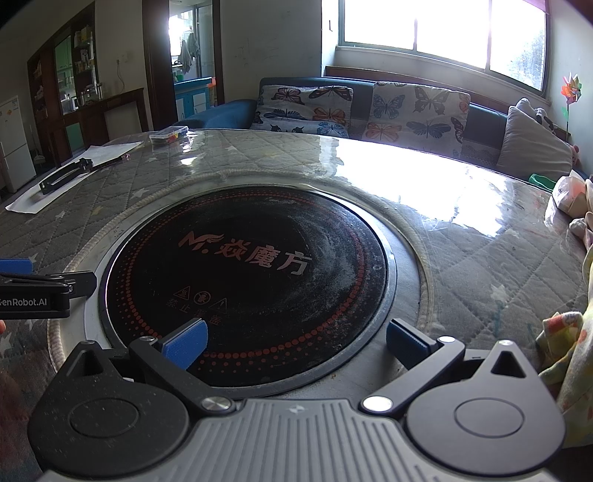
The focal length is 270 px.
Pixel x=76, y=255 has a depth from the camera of 20.7 cm.
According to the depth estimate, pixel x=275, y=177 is 32.3 cm from the camera.
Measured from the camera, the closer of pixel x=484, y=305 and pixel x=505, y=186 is pixel x=484, y=305.
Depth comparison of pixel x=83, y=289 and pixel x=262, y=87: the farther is pixel x=262, y=87.
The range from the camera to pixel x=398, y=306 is 16.9 cm.
